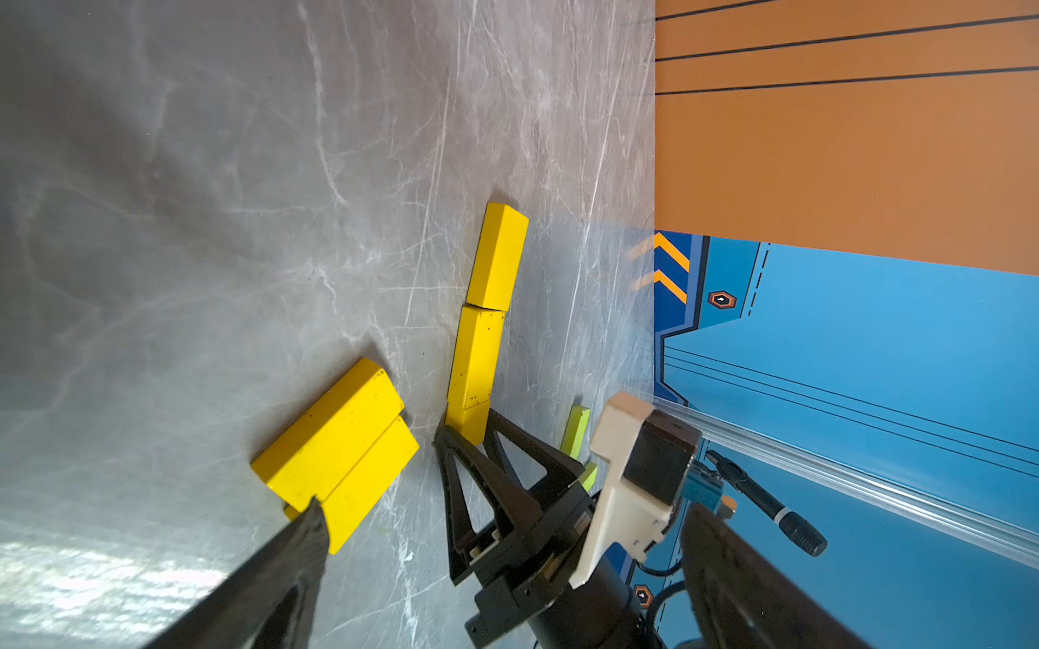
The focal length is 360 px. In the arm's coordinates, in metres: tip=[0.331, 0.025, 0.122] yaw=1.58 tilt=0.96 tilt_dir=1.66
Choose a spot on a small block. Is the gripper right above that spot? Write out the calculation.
Small block: pixel (369, 478)
Going straight down, the gripper lands at: (295, 386)
Gap right in the picture ≈ 0.016 m
Gap up in the picture ≈ -0.053 m
Picture right, in the arm's axes = (cos(yaw), sin(yaw)) = (cos(1.58), sin(1.58)) = (-0.009, 1.000)
Picture up, in the arm's axes = (-sin(yaw), cos(yaw)) = (-1.000, -0.009)
Move = gap right · picture right + gap up · picture up = 0.016 · (-0.009, 1.000) + (-0.053) · (-1.000, -0.009) = (0.053, 0.016) m
Goal = tip + move = (0.331, 0.025) + (0.053, 0.016) = (0.384, 0.041) m
Distance to move = √(0.053² + 0.016²) = 0.055 m
Lined up (within 0.02 m)? 0.055 ≥ 0.02, so no
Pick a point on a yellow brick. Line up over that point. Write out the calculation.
Yellow brick: pixel (499, 251)
Going straight down, the gripper lands at: (295, 386)
Gap right in the picture ≈ 0.123 m
Gap up in the picture ≈ 0.031 m
Picture right, in the arm's axes = (cos(yaw), sin(yaw)) = (cos(1.58), sin(1.58)) = (-0.009, 1.000)
Picture up, in the arm's axes = (-sin(yaw), cos(yaw)) = (-1.000, -0.009)
Move = gap right · picture right + gap up · picture up = 0.123 · (-0.009, 1.000) + 0.031 · (-1.000, -0.009) = (-0.032, 0.123) m
Goal = tip + move = (0.331, 0.025) + (-0.032, 0.123) = (0.299, 0.148) m
Distance to move = √((-0.032)² + 0.123²) = 0.127 m
Lined up before the move (within 0.02 m)? 0.127 ≥ 0.02, so no
